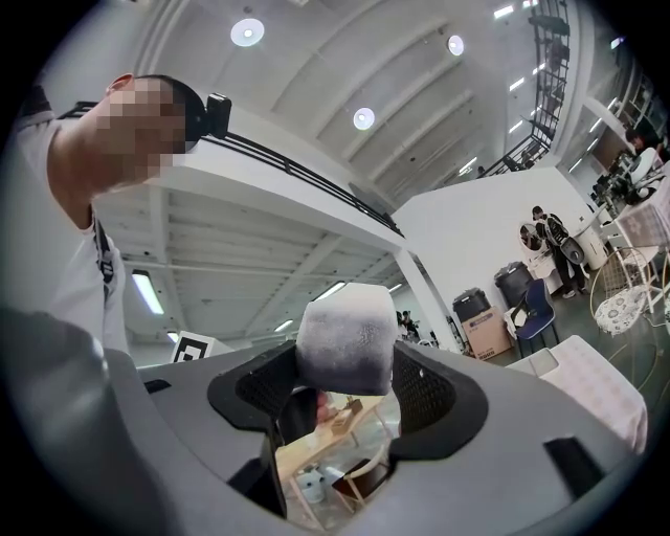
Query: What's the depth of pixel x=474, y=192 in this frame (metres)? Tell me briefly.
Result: Maybe 2.53m.
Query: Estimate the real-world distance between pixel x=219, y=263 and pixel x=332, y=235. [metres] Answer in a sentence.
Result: My estimate is 1.53m.
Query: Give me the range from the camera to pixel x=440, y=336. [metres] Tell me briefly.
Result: 2.08m, roughly.
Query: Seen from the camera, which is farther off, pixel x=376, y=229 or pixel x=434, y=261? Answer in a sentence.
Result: Pixel x=434, y=261 is farther.
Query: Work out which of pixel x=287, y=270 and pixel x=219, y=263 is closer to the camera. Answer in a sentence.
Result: Pixel x=219, y=263 is in front.
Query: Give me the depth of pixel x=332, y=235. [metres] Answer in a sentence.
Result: The camera is 1.99m from pixel x=332, y=235.
